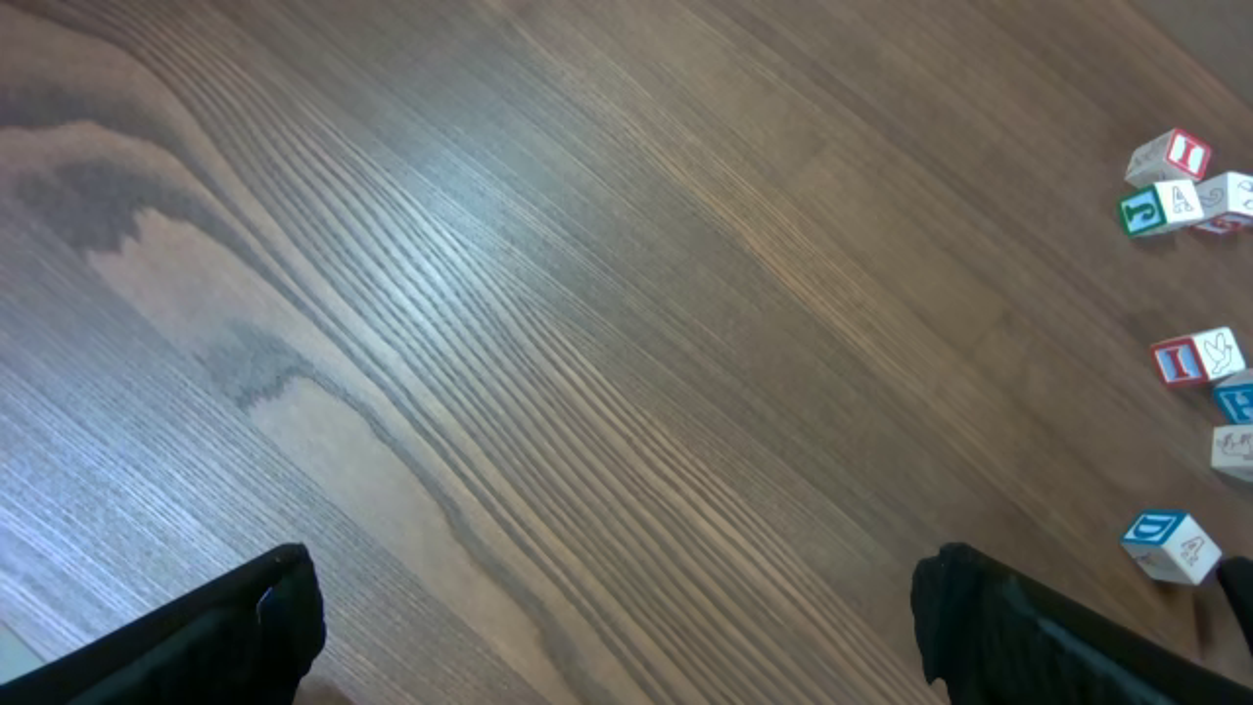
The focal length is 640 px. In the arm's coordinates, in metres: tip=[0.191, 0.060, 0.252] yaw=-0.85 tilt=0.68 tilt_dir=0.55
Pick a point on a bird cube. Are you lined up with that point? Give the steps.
Bird cube: at (1167, 545)
Spot straight below the gripper: (556, 514)
Offset right in the picture ≈ 0.357 m
Offset up in the picture ≈ -0.015 m
Picture right, in the arm's axes = (cos(yaw), sin(yaw)) = (cos(-0.85), sin(-0.85)) = (0.660, -0.751)
Picture up, in the arm's axes = (-sin(yaw), cos(yaw)) = (0.751, 0.660)
Move = offset right × picture right + offset up × picture up = 0.357 × (0.660, -0.751) + (-0.015) × (0.751, 0.660) = (0.224, -0.278) m
Target = tip + move = (0.191, 0.060) + (0.224, -0.278) = (0.415, -0.218) m
Distance to move = √(0.224² + (-0.278)²) = 0.357 m
Lined up (within 0.02 m)? 0.357 ≥ 0.02, so no
